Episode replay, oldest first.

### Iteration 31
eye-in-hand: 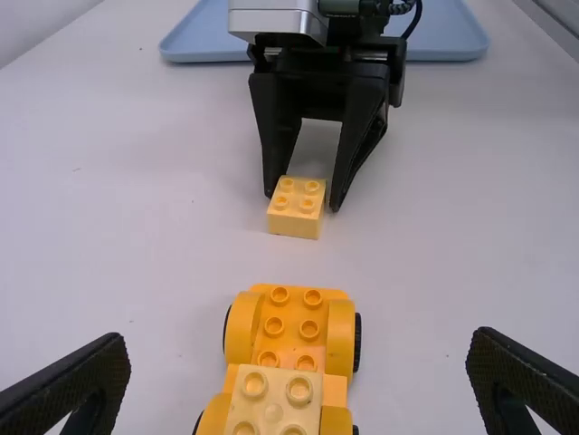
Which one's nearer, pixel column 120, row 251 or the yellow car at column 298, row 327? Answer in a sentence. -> In the comparison between pixel column 120, row 251 and the yellow car at column 298, row 327, the closer to the camera is the yellow car at column 298, row 327.

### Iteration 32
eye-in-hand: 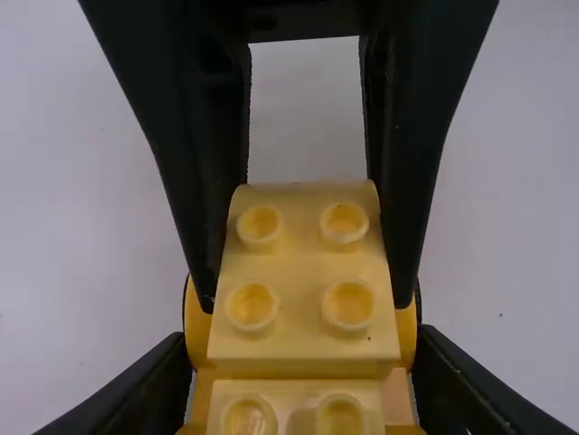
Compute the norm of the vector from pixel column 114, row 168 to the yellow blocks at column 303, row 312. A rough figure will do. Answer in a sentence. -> Measured point to point, pixel column 114, row 168 and the yellow blocks at column 303, row 312 are 13 centimetres apart.
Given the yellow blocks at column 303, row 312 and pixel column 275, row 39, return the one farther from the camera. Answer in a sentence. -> Seen from the camera, of the yellow blocks at column 303, row 312 and pixel column 275, row 39 the further one is pixel column 275, row 39.
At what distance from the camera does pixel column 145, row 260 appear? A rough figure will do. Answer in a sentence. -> Pixel column 145, row 260 has a depth from the camera of 13 centimetres.
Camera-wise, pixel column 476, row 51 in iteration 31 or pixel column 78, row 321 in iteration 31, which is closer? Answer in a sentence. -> Between pixel column 476, row 51 in iteration 31 and pixel column 78, row 321 in iteration 31, the lens is nearest to pixel column 78, row 321 in iteration 31.
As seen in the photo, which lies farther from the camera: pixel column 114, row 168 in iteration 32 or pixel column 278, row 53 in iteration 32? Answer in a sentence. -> Of pixel column 114, row 168 in iteration 32 and pixel column 278, row 53 in iteration 32, the more distant from the viewpoint is pixel column 278, row 53 in iteration 32.
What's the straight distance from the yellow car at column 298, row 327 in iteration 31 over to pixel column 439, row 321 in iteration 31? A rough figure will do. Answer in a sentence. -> From the yellow car at column 298, row 327 in iteration 31 to pixel column 439, row 321 in iteration 31 it is 8 centimetres.
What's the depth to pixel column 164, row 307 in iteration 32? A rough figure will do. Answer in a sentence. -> The camera sees pixel column 164, row 307 in iteration 32 at a depth of 12 centimetres.
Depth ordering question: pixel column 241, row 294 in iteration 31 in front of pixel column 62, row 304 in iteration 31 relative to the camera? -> yes
